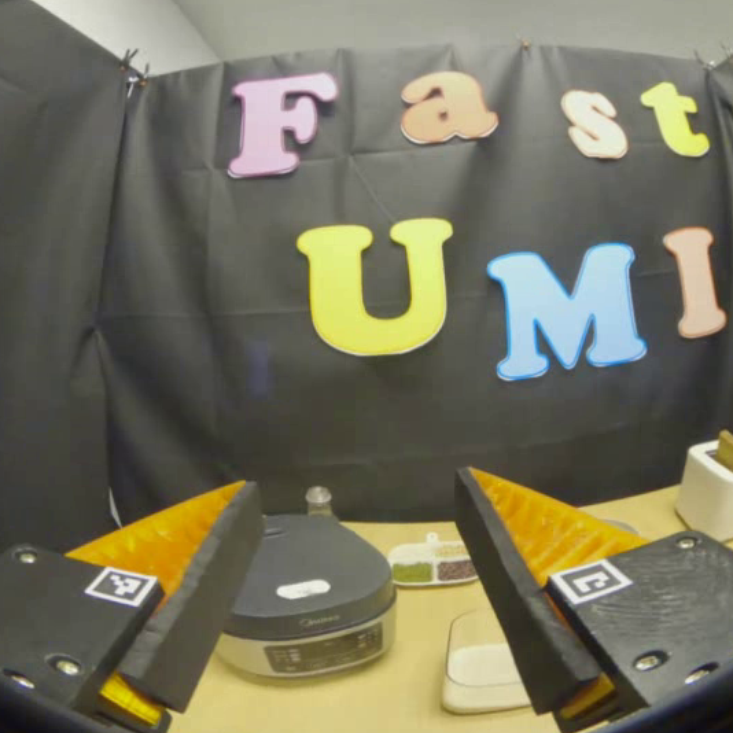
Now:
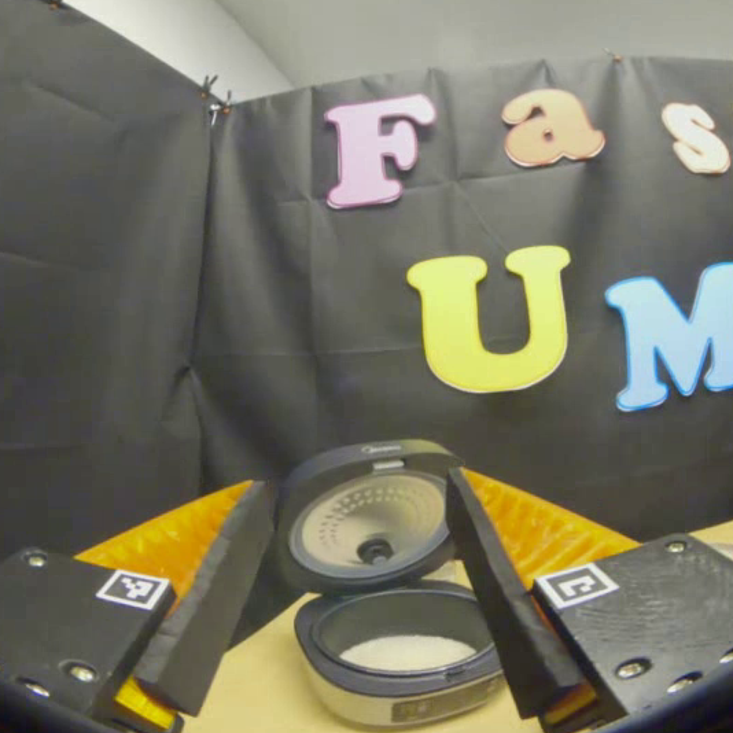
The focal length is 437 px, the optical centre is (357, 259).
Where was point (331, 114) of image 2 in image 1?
[239, 89]
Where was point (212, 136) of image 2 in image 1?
[126, 108]
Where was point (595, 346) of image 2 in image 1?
[475, 316]
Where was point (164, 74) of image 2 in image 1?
[86, 49]
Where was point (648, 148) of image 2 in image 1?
[544, 132]
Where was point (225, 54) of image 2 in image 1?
[152, 29]
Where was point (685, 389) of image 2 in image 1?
[567, 362]
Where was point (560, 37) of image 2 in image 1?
[481, 26]
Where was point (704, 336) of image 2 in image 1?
[586, 313]
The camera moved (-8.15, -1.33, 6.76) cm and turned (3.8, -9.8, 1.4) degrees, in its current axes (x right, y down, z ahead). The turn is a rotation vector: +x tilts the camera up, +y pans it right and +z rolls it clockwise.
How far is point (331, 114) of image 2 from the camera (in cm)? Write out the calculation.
In image 1: (239, 89)
Lens distortion: too large to triangulate
Depth ≈ 125.5 cm
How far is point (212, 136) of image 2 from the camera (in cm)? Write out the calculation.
In image 1: (126, 108)
Lens distortion: too large to triangulate
Depth ≈ 136.3 cm
